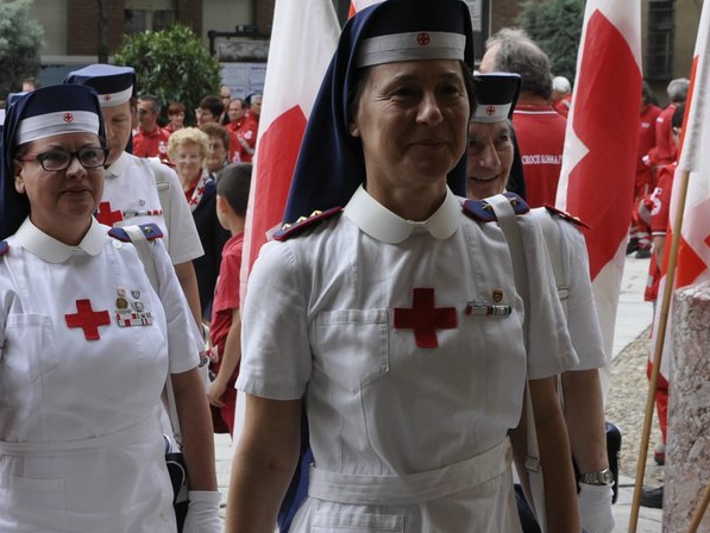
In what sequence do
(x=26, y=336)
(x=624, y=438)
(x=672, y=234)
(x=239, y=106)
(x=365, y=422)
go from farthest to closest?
(x=239, y=106)
(x=624, y=438)
(x=672, y=234)
(x=26, y=336)
(x=365, y=422)

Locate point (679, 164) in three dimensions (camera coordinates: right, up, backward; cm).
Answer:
(129, 40, -778)

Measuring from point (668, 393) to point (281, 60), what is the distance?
2158mm

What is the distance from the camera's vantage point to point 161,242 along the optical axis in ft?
15.9

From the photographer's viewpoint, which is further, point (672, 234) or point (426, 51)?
point (672, 234)

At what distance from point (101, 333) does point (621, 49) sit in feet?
10.6

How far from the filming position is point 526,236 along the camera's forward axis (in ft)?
11.8

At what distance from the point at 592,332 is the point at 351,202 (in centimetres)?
153

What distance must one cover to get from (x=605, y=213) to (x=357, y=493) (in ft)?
12.8

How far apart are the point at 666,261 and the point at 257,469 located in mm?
4906

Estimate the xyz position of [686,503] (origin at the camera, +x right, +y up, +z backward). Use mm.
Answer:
(1314, -946, -7640)

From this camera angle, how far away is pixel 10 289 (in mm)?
4358

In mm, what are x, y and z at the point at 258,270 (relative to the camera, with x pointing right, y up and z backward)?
(-173, -7, -3402)

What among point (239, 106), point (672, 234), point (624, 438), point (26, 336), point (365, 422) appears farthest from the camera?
point (239, 106)

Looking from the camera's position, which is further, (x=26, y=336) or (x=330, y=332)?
(x=26, y=336)

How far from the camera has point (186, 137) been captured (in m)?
11.9

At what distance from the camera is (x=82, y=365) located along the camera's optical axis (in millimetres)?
4329

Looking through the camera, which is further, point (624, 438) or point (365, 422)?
point (624, 438)

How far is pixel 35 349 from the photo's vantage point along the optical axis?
431 centimetres

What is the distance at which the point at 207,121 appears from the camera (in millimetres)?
19666

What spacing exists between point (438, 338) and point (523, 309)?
29cm

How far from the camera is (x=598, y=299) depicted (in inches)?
278

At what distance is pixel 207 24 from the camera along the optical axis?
45466 mm
